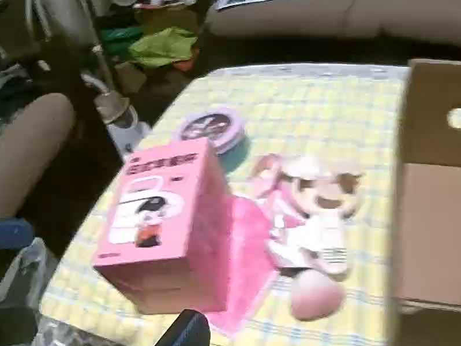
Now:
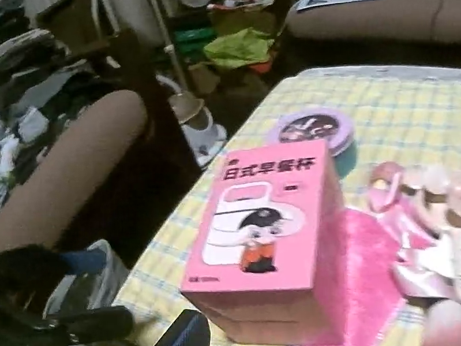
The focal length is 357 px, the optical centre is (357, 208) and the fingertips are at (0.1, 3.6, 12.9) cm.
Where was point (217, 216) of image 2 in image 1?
[121, 205]
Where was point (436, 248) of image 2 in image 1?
[305, 226]
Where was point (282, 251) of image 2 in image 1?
[165, 230]
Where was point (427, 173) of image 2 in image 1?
[300, 162]
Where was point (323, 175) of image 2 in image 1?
[203, 168]
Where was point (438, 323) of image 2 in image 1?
[302, 290]
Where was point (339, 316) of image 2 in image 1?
[221, 287]
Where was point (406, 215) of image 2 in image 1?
[282, 199]
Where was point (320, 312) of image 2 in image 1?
[197, 281]
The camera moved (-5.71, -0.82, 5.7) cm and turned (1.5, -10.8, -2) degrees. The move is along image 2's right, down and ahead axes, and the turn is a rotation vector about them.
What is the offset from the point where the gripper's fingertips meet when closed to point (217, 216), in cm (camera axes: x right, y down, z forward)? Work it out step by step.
Same point in image 1: (121, 205)
Lens distortion: too large to triangulate
Estimated depth ≈ 26.1 cm
Right of the camera ≈ -10.8 cm
Down from the camera ≈ 0.6 cm
From the fingertips = (right, down, depth) − fingertips = (-10.8, 0.6, 26.1) − (0.1, 3.6, 12.9) = (-10.9, -3.0, 13.2) cm
Between the fingers? no
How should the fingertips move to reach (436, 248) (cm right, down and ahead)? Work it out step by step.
Same point in image 1: (305, 226)
Lens distortion: small
Without the rotation = (305, 226) rotated by (-1.5, 10.8, 2) degrees = (372, 235)
Shift in x = 372 − 436 = -64 px
Pixels from centre = 372 − 357 = 15 px
Depth = (focal length × move right − pixels from centre × move ahead) ÷ shift = (357 × (-5.71) − 15 × 5.7) ÷ (-64) = (-2038.47 − 85.5) ÷ (-64) = -2123.97 ÷ (-64) = 33.2 cm
Right of the camera ≈ 7.6 cm
Down from the camera ≈ 3.8 cm
From the fingertips = (right, down, depth) − fingertips = (7.6, 3.8, 33.2) − (0.1, 3.6, 12.9) = (7.5, 0.2, 20.3) cm
Between the fingers? no
